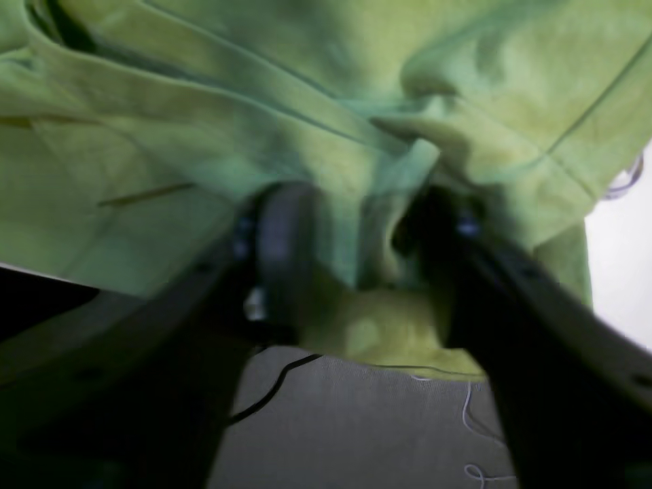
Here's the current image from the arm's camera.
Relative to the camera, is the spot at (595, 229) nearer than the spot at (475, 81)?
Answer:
no
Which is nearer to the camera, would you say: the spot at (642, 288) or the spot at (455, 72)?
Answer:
the spot at (455, 72)
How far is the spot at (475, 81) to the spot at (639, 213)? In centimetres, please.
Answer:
8 centimetres
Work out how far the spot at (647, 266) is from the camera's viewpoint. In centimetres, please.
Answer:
12 centimetres
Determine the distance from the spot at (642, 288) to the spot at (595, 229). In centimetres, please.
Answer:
3 centimetres
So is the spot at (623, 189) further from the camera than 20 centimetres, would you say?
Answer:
no
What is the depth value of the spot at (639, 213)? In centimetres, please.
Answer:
12 centimetres
